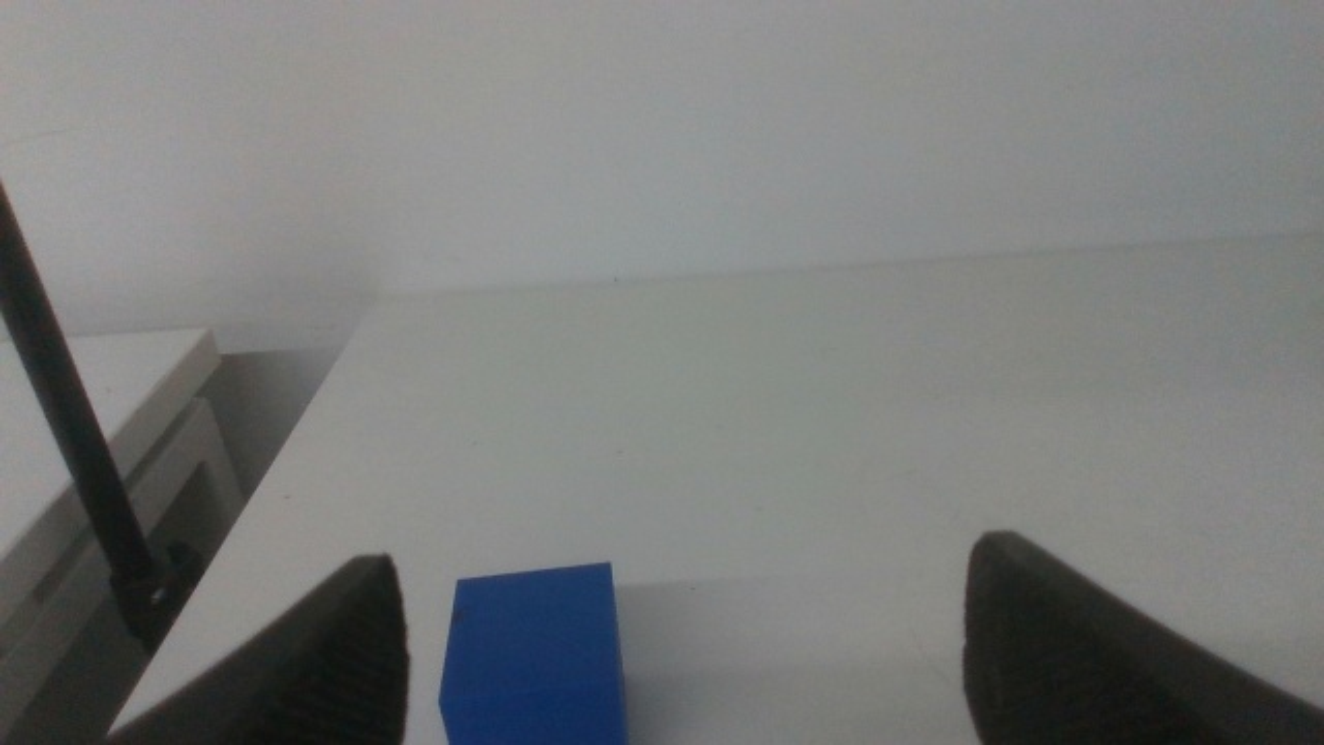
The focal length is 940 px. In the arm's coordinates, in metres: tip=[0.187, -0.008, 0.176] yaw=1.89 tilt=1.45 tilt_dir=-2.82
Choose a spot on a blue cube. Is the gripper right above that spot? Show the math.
Blue cube: at (530, 675)
Spot straight below the gripper: below the picture
Error right in the picture ≈ -0.047 m
Error up in the picture ≈ 0.108 m
Picture right, in the arm's axes = (cos(yaw), sin(yaw)) = (cos(1.89), sin(1.89)) = (-0.314, 0.949)
Picture up, in the arm's axes = (-sin(yaw), cos(yaw)) = (-0.949, -0.314)
Move = error right * picture right + error up * picture up = -0.047 * (-0.314, 0.949) + 0.108 * (-0.949, -0.314) = (-0.088, -0.079) m
Goal = tip + move = (0.187, -0.008) + (-0.088, -0.079) = (0.099, -0.087) m
Length of the move = sqrt((-0.088)^2 + (-0.079)^2) = 0.118 m
Lined up (within 0.02 m)? 0.118 >= 0.02, so no
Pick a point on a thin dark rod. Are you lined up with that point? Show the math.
Thin dark rod: at (94, 487)
Spot straight below the gripper: below the picture
Error right in the picture ≈ -0.291 m
Error up in the picture ≈ 0.297 m
Picture right, in the arm's axes = (cos(yaw), sin(yaw)) = (cos(1.89), sin(1.89)) = (-0.314, 0.949)
Picture up, in the arm's axes = (-sin(yaw), cos(yaw)) = (-0.949, -0.314)
Move = error right * picture right + error up * picture up = -0.291 * (-0.314, 0.949) + 0.297 * (-0.949, -0.314) = (-0.190, -0.369) m
Goal = tip + move = (0.187, -0.008) + (-0.190, -0.369) = (-0.003, -0.377) m
Length of the move = sqrt((-0.190)^2 + (-0.369)^2) = 0.415 m
Lined up (within 0.02 m)? 0.415 >= 0.02, so no
